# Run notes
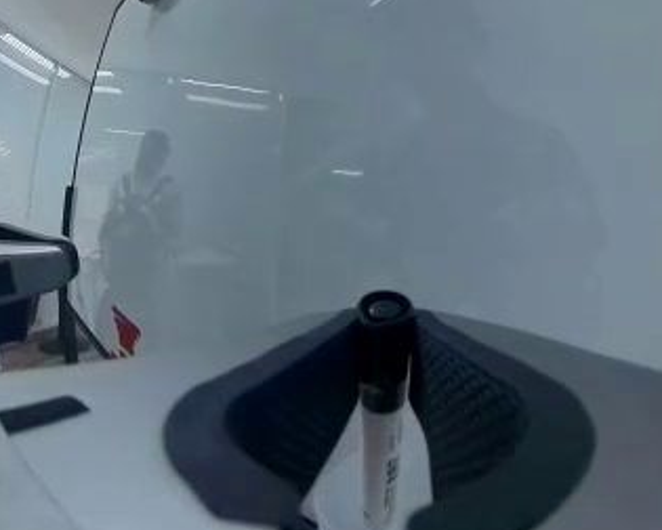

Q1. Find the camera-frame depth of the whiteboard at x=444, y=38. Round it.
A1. 15 cm

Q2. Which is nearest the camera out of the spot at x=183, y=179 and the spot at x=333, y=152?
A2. The spot at x=333, y=152

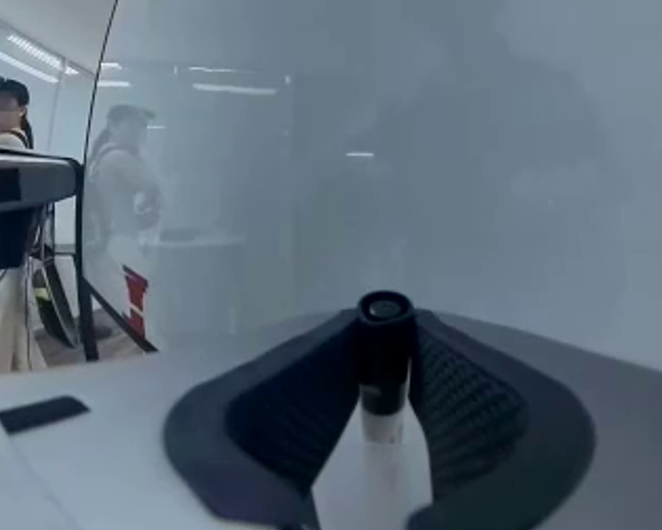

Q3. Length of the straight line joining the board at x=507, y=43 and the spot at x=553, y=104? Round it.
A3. 4 cm

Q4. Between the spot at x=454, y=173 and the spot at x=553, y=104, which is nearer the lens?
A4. The spot at x=553, y=104

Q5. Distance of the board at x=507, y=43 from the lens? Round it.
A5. 11 cm

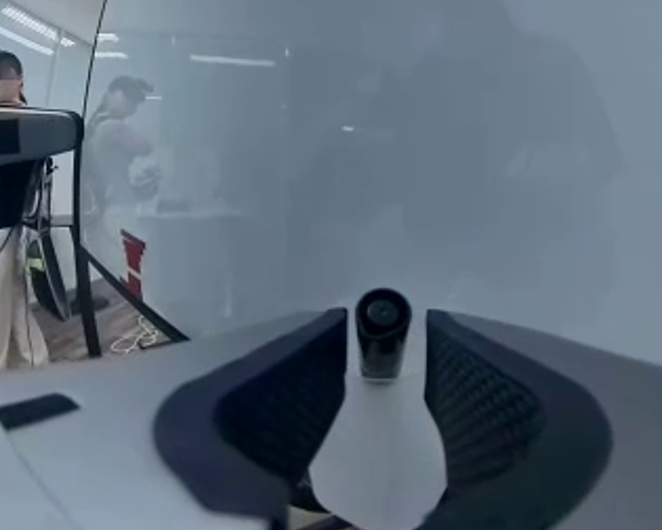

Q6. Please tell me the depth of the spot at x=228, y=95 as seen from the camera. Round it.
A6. 26 cm

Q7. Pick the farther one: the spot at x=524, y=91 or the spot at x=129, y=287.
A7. The spot at x=129, y=287

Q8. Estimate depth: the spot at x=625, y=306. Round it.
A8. 11 cm

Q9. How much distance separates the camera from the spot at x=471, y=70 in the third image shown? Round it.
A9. 13 cm

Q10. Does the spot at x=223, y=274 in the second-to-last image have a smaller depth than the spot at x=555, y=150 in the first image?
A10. No

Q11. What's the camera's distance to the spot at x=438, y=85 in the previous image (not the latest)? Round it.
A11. 14 cm

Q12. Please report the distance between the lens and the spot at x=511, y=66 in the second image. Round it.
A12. 11 cm

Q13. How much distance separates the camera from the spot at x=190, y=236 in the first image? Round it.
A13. 34 cm

